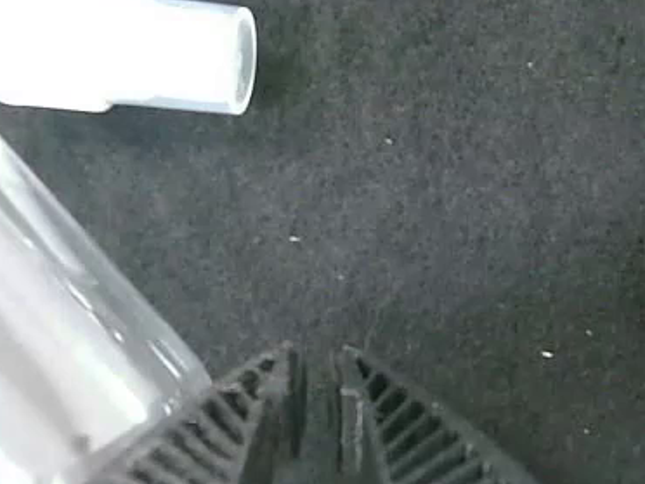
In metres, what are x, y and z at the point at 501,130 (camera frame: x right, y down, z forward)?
(0.033, -0.020, 0.143)

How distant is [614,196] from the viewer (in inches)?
5.49

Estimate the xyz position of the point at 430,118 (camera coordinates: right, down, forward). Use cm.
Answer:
(2.0, -2.3, 14.4)

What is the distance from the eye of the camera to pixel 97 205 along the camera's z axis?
0.490ft

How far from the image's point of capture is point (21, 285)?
14.1cm

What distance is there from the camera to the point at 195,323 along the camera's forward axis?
0.479 ft

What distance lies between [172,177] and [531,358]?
2.91 inches

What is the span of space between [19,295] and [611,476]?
108 millimetres

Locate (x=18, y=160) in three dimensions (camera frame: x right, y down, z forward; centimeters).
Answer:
(-5.5, -1.5, 14.7)

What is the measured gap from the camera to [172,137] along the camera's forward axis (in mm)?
149

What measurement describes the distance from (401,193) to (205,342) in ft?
0.149

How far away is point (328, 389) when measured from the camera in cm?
14.2

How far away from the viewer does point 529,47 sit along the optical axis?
0.143 meters

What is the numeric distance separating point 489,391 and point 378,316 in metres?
0.024

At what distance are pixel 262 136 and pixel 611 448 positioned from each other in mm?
84

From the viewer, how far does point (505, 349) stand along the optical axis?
0.140m

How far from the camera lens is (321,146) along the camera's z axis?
14.6cm

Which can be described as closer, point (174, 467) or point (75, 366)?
point (174, 467)

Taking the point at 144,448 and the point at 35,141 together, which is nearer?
the point at 144,448
